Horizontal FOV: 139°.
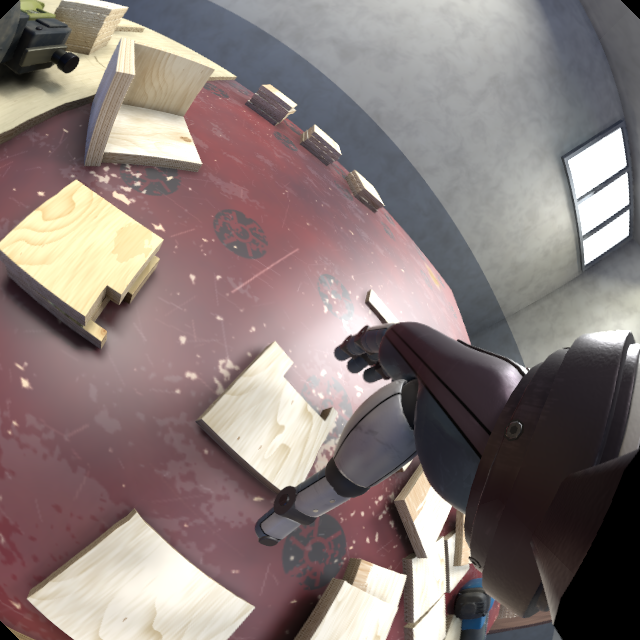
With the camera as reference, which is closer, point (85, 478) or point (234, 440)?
point (85, 478)

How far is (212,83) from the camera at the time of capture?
38.2 centimetres

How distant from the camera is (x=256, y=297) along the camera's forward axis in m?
0.220

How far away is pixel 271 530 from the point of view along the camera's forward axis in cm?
8.3

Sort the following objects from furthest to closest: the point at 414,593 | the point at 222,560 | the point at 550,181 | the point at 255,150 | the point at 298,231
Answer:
the point at 550,181
the point at 255,150
the point at 298,231
the point at 414,593
the point at 222,560

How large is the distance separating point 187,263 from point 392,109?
1.600m

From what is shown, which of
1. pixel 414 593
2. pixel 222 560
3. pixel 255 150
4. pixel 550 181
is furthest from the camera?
pixel 550 181

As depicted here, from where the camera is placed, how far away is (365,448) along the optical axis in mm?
73

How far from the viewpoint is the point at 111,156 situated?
14.7 cm

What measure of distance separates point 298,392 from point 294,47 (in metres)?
1.672

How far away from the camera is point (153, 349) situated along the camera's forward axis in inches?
5.38

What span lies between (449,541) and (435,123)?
1816 millimetres

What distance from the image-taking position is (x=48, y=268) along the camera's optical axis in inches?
3.23

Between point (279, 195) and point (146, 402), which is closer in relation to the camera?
point (146, 402)

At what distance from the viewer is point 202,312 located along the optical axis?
0.174 meters

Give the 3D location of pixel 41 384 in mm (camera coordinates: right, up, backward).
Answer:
(-140, -33, -77)

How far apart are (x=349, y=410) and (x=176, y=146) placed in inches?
12.71

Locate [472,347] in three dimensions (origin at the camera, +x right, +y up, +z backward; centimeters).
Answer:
(5.0, -0.9, -7.6)

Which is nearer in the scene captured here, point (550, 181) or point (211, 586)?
point (211, 586)

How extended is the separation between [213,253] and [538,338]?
9.688ft

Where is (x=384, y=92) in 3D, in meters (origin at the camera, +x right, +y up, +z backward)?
(0.363, 1.279, -1.068)

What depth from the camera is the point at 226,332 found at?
0.182m

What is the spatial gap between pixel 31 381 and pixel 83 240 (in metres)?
0.082
